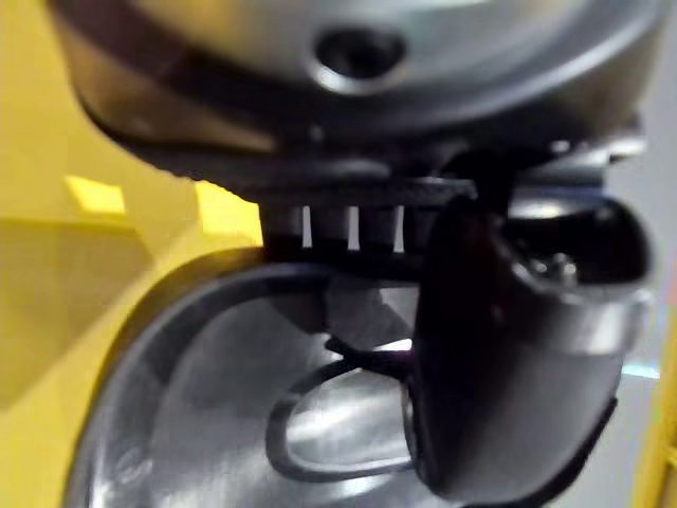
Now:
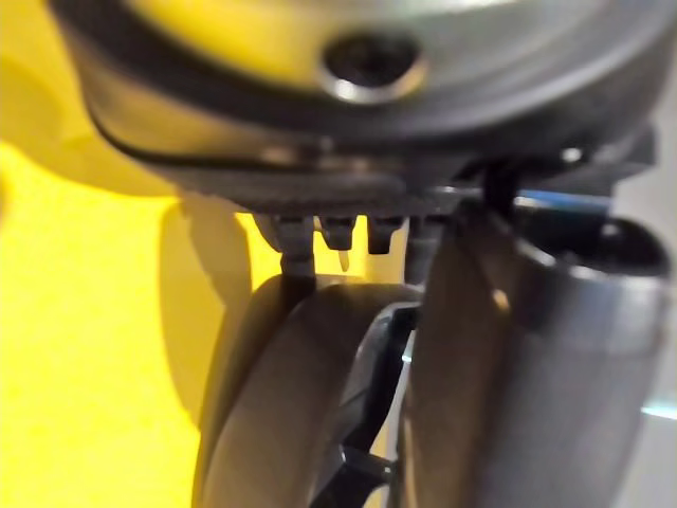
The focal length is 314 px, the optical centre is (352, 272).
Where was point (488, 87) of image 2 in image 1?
moved
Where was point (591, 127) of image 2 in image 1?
on the gripper
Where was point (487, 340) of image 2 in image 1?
on the gripper
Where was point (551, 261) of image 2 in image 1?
on the gripper
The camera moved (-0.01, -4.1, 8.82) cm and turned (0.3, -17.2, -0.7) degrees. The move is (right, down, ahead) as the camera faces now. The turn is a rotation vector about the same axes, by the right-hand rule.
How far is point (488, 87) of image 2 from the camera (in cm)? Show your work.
Same point in image 1: it moved, so can't triangulate
Depth by eye ≈ 4.2 cm
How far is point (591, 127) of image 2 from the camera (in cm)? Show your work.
Same point in image 1: it moves with the camera, so can't triangulate
Depth by eye ≈ 4.6 cm
